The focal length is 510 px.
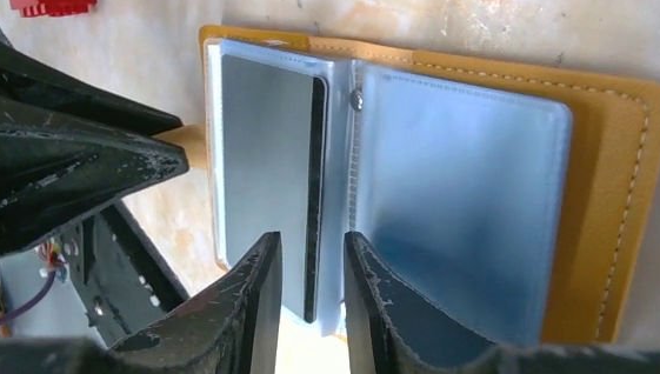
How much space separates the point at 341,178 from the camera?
155 millimetres

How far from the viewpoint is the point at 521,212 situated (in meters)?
0.112

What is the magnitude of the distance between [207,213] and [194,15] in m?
0.091

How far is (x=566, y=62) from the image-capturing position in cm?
10.7

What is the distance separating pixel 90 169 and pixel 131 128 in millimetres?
24

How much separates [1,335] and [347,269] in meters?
0.873

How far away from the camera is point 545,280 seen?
0.367 feet

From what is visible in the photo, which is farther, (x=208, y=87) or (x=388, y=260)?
(x=208, y=87)

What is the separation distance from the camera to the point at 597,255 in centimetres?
10.7

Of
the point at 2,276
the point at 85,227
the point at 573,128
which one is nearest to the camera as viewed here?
the point at 573,128

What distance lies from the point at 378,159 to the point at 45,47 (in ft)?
1.151

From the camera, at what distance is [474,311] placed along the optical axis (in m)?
0.127

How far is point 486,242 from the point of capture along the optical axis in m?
0.121

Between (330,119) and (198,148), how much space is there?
9.3 cm

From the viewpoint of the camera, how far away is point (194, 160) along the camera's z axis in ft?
0.735

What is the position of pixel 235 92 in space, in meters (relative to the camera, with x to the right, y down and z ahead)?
(-0.033, -0.033, 0.178)

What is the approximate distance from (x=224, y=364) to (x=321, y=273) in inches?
3.96

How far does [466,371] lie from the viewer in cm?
4.2

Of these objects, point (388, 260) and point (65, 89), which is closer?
point (388, 260)

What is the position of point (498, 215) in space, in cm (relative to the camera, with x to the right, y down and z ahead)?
(3.8, 0.7, 11.7)

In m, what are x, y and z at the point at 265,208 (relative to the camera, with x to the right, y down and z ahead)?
(-0.023, 0.008, 0.181)

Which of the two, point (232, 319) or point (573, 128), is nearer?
point (232, 319)

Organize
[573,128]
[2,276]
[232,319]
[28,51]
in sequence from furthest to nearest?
[2,276]
[28,51]
[573,128]
[232,319]
